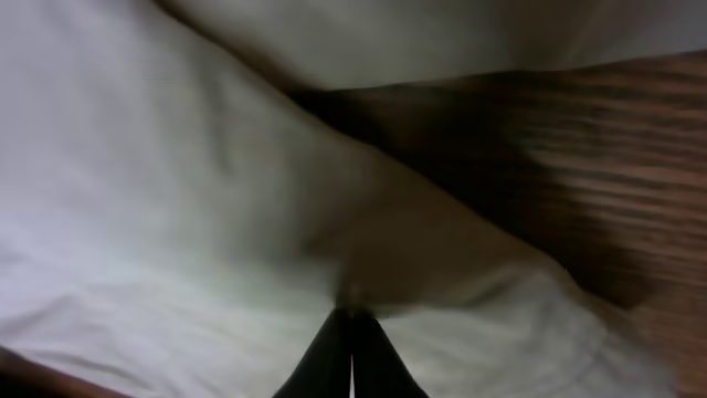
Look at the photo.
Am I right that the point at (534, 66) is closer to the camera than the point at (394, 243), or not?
yes

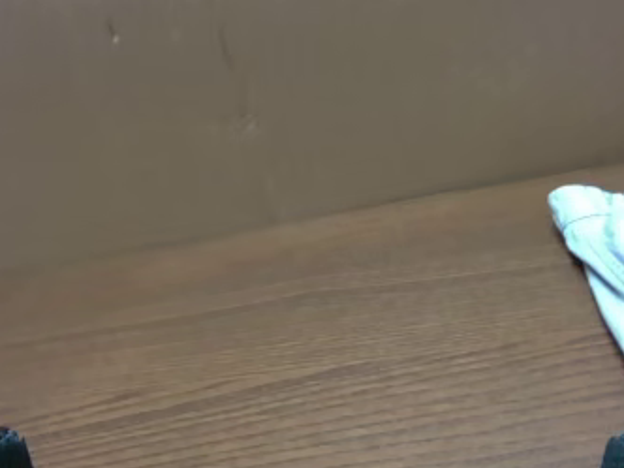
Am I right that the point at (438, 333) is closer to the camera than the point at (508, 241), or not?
yes

